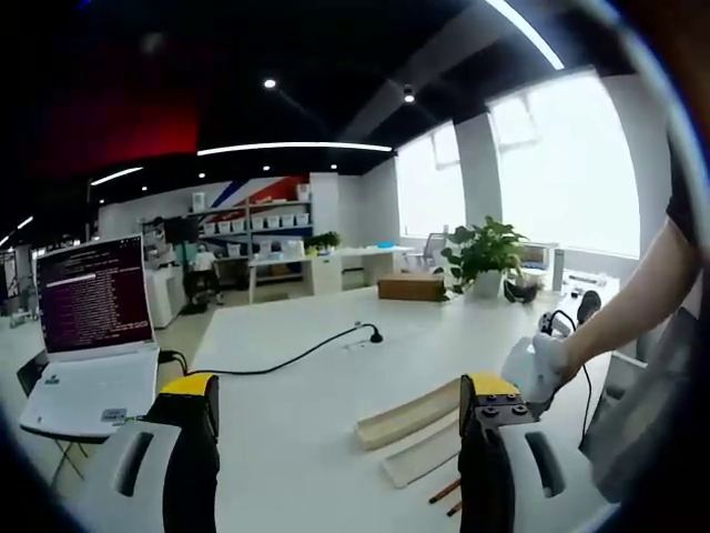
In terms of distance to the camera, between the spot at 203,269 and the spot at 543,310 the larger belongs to the spot at 203,269.
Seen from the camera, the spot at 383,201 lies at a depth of 5.3 meters.
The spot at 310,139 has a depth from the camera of 4.0 meters.
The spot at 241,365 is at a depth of 0.5 meters.
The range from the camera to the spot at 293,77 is 2.2 meters.
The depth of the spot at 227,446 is 0.3 meters.
